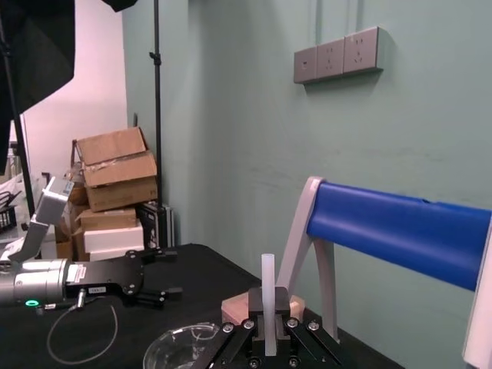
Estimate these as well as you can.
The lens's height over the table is 32.1cm.
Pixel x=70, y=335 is 0.0cm above the table.
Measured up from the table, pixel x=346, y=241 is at 20.9cm.
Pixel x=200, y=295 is 0.0cm above the table.
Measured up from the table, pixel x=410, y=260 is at 21.1cm.
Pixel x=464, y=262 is 22.3cm above the table.
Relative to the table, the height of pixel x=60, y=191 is 25.6cm.
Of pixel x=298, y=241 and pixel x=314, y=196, pixel x=314, y=196 is higher.
